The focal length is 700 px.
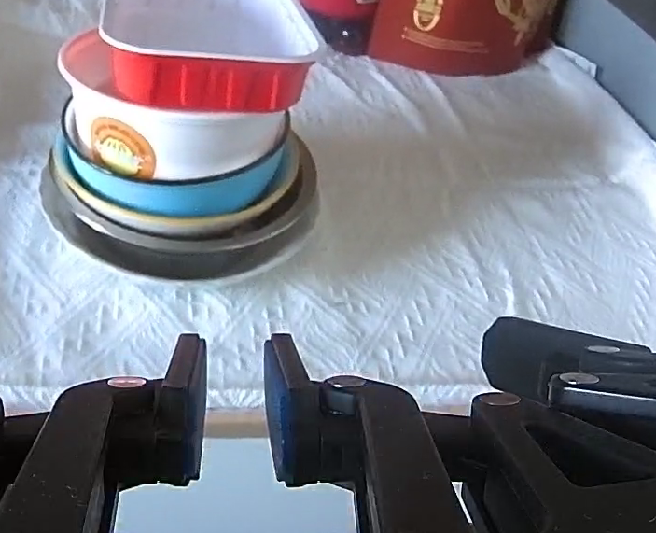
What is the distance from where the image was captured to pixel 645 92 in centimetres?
65.9

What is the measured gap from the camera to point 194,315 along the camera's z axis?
0.44 metres

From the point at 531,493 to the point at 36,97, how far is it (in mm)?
585

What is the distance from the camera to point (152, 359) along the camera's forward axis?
15.89 inches

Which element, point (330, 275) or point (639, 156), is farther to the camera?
point (639, 156)

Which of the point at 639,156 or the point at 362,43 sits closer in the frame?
the point at 639,156

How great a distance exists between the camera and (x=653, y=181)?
2.005 ft

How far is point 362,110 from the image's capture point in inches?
25.62

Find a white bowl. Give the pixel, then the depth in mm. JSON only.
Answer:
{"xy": [173, 132], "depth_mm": 354}

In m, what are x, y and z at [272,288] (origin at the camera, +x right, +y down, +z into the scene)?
(-0.036, 0.015, 0.465)

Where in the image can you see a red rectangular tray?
[210,38]

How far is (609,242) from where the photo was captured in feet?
1.88

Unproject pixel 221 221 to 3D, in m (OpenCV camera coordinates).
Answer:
(-0.062, -0.026, 0.408)

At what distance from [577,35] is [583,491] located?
804 millimetres

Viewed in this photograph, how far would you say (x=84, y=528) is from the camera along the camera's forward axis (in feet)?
0.21

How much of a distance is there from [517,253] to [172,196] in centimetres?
28.3

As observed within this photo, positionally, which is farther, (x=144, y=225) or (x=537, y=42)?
(x=537, y=42)

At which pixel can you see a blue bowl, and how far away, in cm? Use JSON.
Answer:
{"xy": [168, 197], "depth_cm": 38.5}

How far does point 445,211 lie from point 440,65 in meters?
0.24

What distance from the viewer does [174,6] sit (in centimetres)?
43.2
